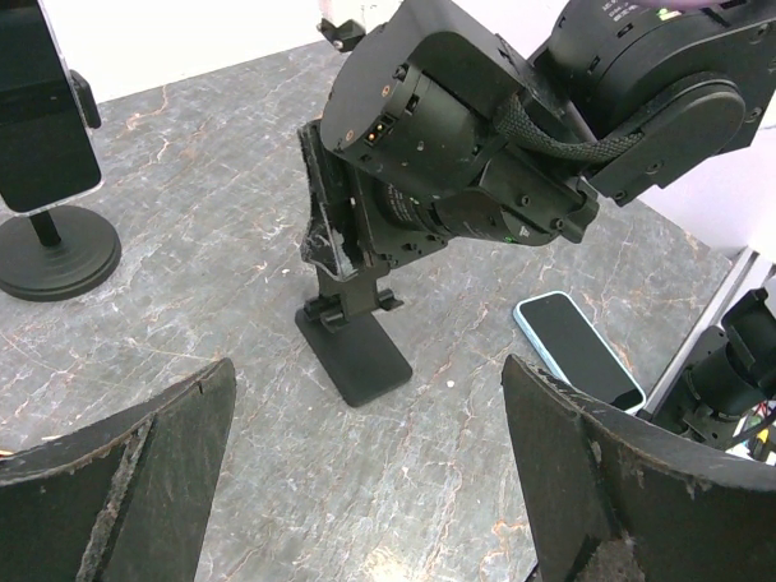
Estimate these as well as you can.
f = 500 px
(1) How far would the fingers have to move in a straight line to touch the round-based holder seen at [42, 258]? Report lengths in cm. A rough figure will do.
Solution: 43
(2) Left or right of the gripper: the phone seen at [576, 354]?
Solution: right
(3) Please report the distance between the lens and the phone seen at [576, 354]. Report lengths in cm. A rough figure will do.
Solution: 52
